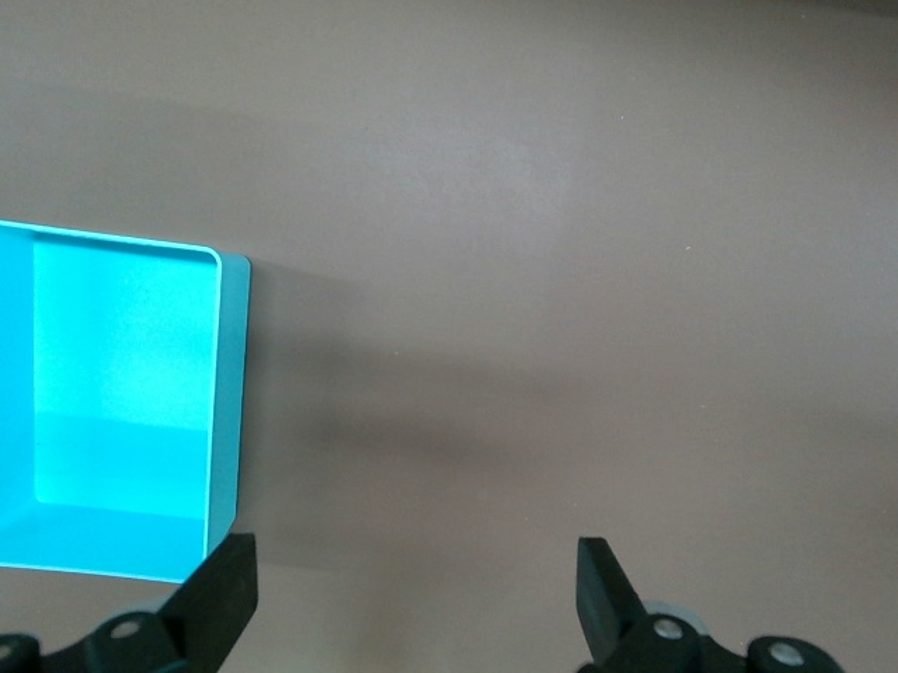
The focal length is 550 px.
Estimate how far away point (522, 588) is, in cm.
63.8
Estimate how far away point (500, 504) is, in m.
0.62
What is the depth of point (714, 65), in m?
0.55
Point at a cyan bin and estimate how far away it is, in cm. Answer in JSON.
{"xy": [122, 328], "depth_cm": 57.7}
